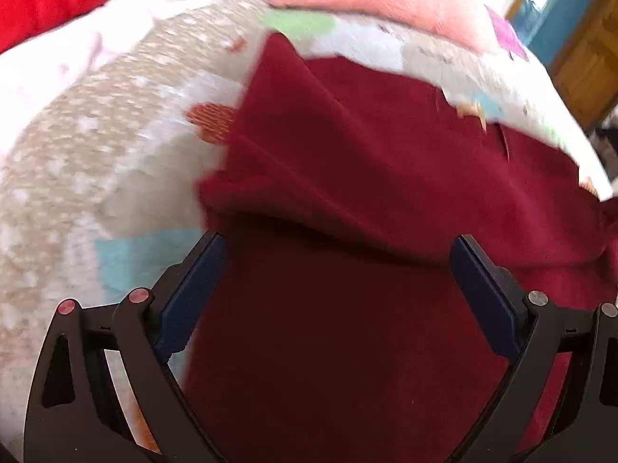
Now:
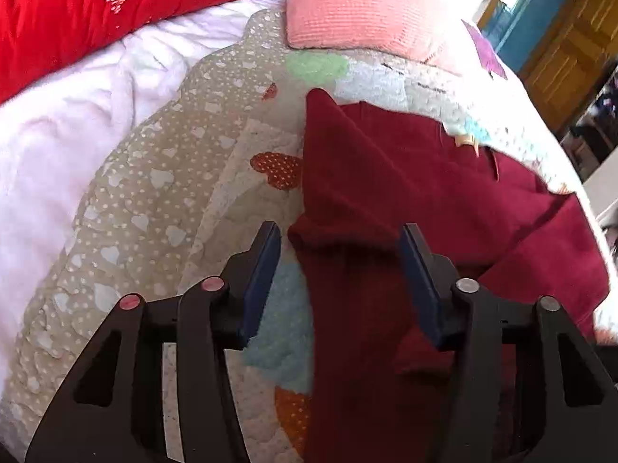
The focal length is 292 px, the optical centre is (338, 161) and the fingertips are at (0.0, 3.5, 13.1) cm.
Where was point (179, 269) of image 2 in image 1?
[76, 217]
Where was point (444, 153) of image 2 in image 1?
[440, 123]
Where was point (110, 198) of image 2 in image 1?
[36, 142]
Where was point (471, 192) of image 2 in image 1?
[471, 170]
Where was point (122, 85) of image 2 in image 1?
[87, 42]
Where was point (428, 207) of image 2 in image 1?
[402, 181]
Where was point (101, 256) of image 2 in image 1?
[12, 197]
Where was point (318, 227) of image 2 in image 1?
[230, 184]
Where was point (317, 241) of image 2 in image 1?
[224, 202]
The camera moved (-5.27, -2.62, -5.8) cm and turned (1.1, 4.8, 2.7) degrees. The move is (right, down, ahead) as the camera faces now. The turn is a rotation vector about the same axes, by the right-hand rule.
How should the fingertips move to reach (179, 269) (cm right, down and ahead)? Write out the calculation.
Match in image 1: (76, 217)
Lens distortion: too large to triangulate
Depth by eye ≈ 15.2 cm
Right of the camera ≈ -9.8 cm
Down from the camera ≈ 6.6 cm
Offset = (right, down, depth) − fingertips = (-9.8, 6.6, 15.2) − (0.0, 3.5, 13.1) = (-9.8, 3.1, 2.1) cm
Between the fingers? no
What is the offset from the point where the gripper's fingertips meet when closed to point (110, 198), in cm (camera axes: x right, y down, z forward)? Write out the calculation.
Match in image 1: (36, 142)
Lens distortion: too large to triangulate
Depth by eye ≈ 15.4 cm
Right of the camera ≈ -15.6 cm
Down from the camera ≈ 2.5 cm
Offset = (right, down, depth) − fingertips = (-15.6, 2.5, 15.4) − (0.0, 3.5, 13.1) = (-15.6, -1.0, 2.3) cm
Between the fingers? no
